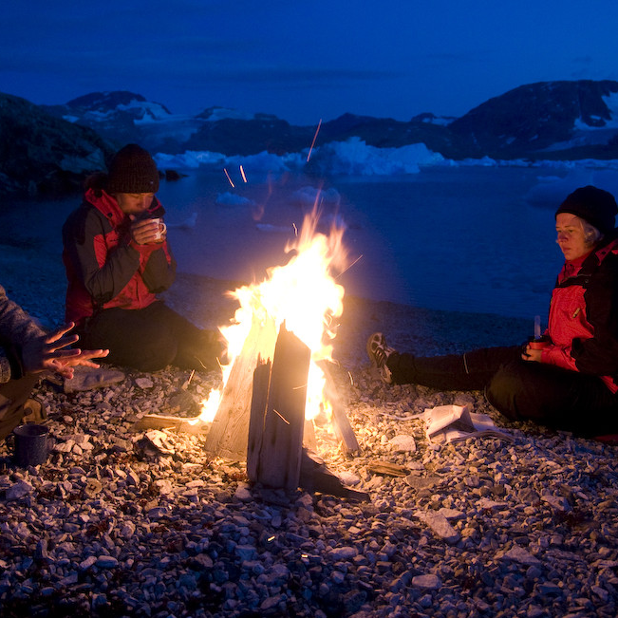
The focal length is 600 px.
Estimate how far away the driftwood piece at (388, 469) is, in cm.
352.0
